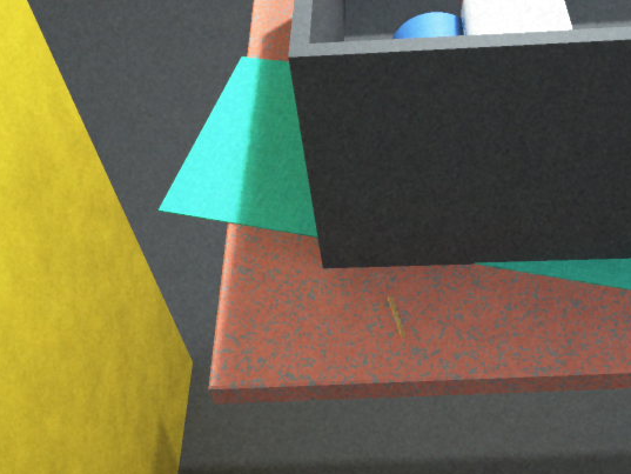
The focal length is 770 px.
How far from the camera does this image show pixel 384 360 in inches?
23.00

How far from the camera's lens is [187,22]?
2.404 metres

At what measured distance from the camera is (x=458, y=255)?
0.623 metres

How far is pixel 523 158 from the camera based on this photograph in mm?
533

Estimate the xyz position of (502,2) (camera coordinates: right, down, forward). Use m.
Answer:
(0.150, -0.188, 0.613)

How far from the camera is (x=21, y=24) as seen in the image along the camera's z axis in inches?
36.62

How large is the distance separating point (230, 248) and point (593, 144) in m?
0.312

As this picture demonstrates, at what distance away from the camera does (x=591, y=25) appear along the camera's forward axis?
2.639 feet

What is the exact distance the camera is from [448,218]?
0.587 metres

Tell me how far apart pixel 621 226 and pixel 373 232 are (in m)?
0.191

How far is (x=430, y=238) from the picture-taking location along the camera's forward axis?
0.607m

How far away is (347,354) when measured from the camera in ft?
1.939

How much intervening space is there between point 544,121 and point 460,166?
2.64 inches

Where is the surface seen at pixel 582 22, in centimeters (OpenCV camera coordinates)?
(28.3, -22.7, 80.8)

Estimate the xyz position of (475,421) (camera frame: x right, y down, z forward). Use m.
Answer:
(0.310, 0.358, 1.481)
